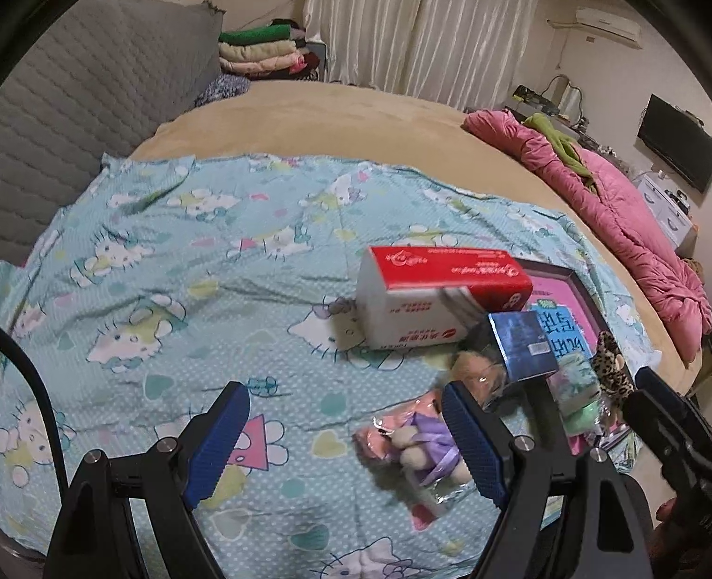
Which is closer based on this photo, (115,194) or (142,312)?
(142,312)

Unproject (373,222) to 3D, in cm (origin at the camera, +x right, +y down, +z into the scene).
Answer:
(2.7, -10.5, 44.4)

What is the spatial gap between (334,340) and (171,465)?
23.1cm

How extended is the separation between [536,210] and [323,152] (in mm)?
557

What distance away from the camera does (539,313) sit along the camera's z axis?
36.3 centimetres

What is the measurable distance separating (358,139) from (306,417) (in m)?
0.69

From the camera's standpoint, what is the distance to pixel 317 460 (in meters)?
0.20

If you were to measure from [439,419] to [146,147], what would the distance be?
0.84m

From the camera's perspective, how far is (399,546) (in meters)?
0.16

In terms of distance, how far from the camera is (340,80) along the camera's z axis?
7.091 ft

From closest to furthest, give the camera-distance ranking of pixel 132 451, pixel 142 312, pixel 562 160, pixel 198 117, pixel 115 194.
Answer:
pixel 132 451
pixel 142 312
pixel 115 194
pixel 198 117
pixel 562 160

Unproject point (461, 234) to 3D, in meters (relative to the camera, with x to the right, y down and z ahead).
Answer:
(0.182, -0.096, 0.471)

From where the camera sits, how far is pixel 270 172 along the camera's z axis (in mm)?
494

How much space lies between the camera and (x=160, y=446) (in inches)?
2.45

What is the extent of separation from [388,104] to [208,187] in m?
1.06

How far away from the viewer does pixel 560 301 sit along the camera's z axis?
1.307 ft

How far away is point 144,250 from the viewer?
0.31 metres

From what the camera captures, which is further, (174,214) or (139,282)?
(174,214)

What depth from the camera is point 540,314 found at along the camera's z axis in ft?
1.19

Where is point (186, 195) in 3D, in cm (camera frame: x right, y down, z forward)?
(-28.6, -16.5, 41.0)

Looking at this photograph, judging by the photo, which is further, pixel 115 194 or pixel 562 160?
pixel 562 160

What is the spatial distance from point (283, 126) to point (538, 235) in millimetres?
703

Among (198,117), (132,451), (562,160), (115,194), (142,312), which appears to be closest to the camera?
(132,451)
